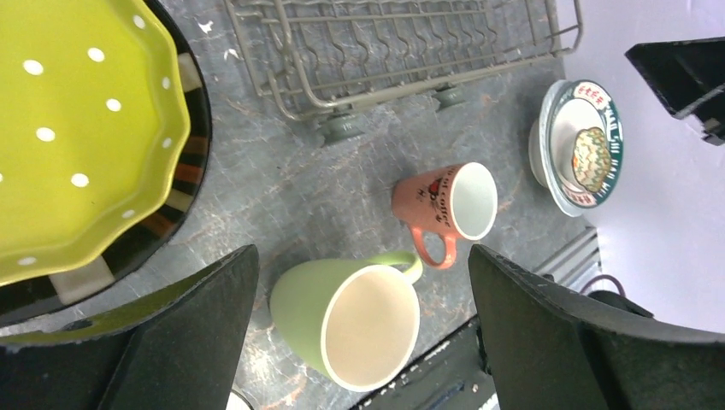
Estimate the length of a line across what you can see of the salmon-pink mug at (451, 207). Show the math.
Physical span ≈ 9.3 cm
Opposite edges: (411, 232), (493, 181)
Span in the image = √((493 − 411)² + (232 − 181)²) = 97 px
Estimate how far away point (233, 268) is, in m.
0.118
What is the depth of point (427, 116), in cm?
42.1
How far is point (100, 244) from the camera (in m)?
0.200
